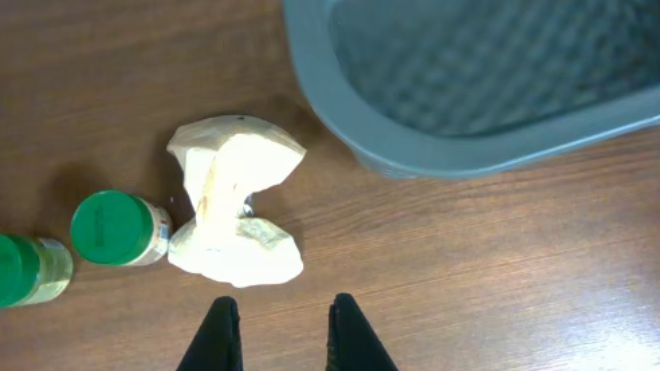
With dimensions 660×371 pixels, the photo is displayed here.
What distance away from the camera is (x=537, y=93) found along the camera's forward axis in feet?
1.519

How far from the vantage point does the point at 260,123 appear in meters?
0.445

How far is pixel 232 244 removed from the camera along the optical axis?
0.400 meters

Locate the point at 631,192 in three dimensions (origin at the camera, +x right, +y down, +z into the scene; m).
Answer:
(0.310, 0.006, 0.461)

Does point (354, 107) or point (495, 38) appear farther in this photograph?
point (495, 38)

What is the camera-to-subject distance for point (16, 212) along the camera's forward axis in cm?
46.2

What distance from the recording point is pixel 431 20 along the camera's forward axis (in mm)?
477

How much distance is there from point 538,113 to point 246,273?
13.41 inches

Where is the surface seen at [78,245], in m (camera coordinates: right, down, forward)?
(-0.220, 0.053, 0.371)

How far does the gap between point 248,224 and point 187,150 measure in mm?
93

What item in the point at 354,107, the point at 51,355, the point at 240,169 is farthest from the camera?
the point at 51,355

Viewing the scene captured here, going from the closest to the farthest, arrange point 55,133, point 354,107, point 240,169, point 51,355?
point 354,107, point 240,169, point 51,355, point 55,133

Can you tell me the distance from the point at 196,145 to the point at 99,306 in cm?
20.0

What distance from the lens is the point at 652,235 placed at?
1.486ft

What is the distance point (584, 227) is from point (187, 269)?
0.407m

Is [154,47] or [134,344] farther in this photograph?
[154,47]

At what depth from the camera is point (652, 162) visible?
46.7cm

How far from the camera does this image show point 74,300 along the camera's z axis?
1.460ft

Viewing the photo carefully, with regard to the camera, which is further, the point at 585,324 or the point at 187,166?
the point at 585,324

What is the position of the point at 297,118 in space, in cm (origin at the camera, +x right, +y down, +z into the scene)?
(-3.7, -7.4, 47.8)

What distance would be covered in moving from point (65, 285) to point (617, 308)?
0.554m

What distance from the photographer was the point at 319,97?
0.627 ft

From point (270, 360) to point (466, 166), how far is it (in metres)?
0.329
